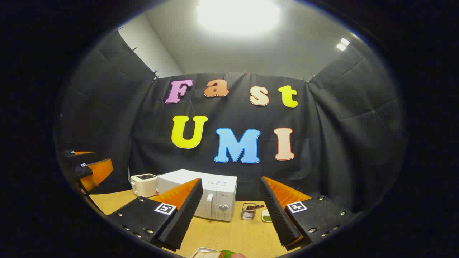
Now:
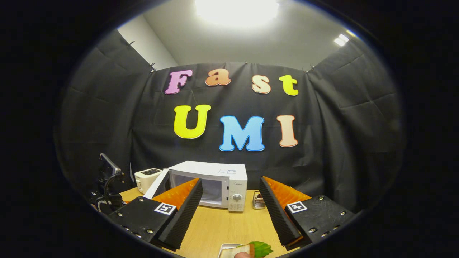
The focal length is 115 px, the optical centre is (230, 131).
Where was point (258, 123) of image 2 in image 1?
[253, 136]
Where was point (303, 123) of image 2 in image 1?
[301, 135]
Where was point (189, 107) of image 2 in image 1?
[187, 118]
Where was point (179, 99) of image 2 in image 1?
[178, 109]
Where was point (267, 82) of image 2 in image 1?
[266, 94]
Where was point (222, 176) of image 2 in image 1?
[210, 187]
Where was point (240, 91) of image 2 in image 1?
[237, 103]
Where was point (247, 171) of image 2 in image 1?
[239, 182]
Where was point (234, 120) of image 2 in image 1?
[230, 133]
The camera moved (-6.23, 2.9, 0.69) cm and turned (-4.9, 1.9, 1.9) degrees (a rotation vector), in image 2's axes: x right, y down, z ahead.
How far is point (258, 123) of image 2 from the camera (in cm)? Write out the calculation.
Match in image 1: (253, 136)
Lens distortion: small
Corrected for the turn = (253, 136) rotated by (4.9, -1.9, -1.9) degrees = (249, 125)
Parallax in x = 249 - 258 = -9 px, too small to triangulate
Depth by eye ≈ 88.1 cm
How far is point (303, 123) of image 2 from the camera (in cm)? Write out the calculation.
Match in image 1: (301, 135)
Lens distortion: too large to triangulate
Depth by eye ≈ 86.3 cm
